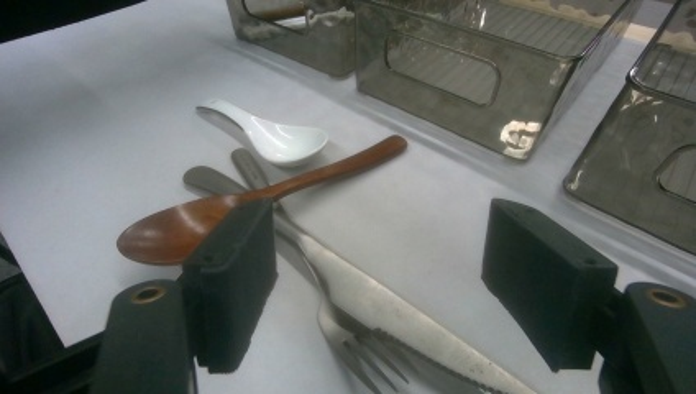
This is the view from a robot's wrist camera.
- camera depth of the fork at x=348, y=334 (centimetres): 16.6
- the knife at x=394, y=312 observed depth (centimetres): 15.9
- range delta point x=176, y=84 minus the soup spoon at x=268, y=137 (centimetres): 6.8
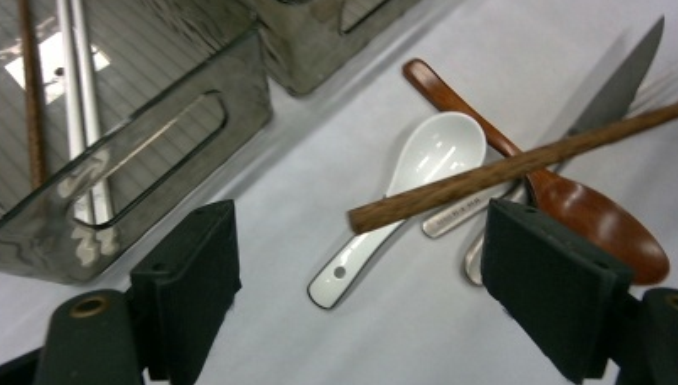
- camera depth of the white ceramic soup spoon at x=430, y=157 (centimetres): 21.5
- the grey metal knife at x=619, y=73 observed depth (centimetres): 23.9
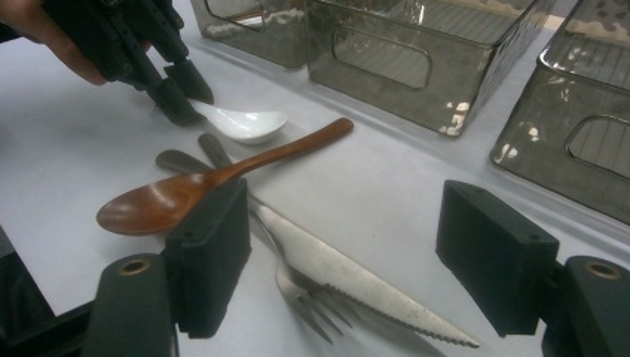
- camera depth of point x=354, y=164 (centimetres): 23.6
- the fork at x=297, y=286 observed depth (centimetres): 17.3
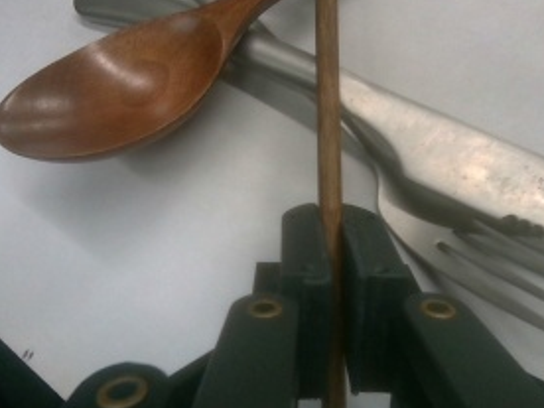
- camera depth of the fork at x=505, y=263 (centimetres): 10.9
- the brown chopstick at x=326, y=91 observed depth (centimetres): 10.9
